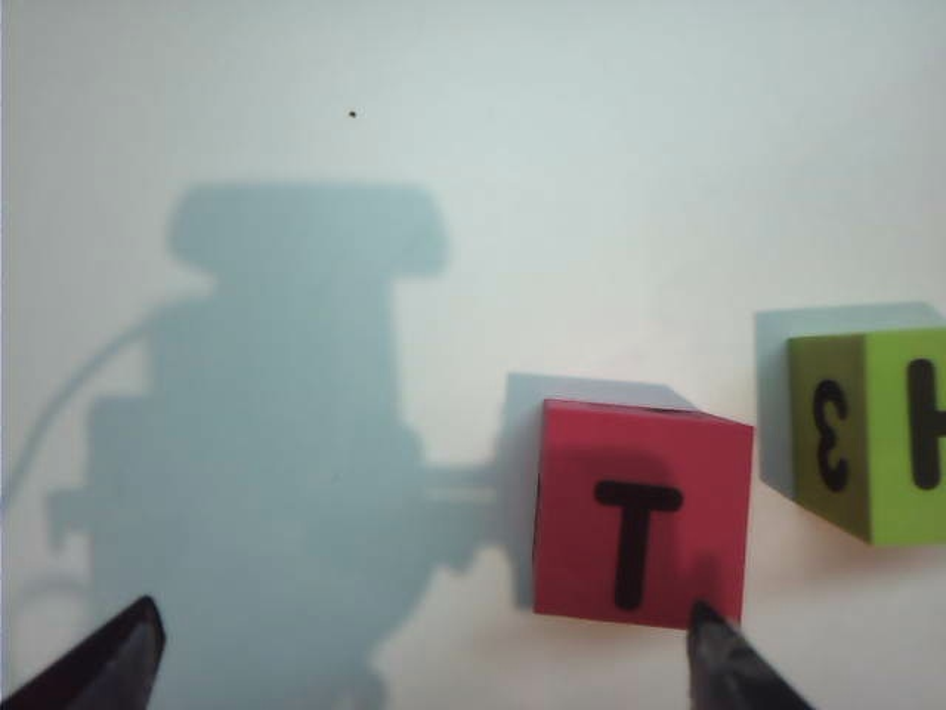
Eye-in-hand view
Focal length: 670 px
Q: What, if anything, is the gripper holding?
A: Nothing
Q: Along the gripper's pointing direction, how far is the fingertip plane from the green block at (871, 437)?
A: approx. 7 centimetres
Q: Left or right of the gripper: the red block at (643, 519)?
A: right
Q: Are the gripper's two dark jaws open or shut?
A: Open
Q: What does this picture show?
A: A red block marked with a T and a lime green block with black characters sit on a pale surface, with a large shadow to their left.
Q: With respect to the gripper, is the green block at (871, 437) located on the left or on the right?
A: right
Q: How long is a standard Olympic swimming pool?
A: A standard Olympic swimming pool is 50 metres long.
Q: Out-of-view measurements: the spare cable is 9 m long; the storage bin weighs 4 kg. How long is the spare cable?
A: 9 m
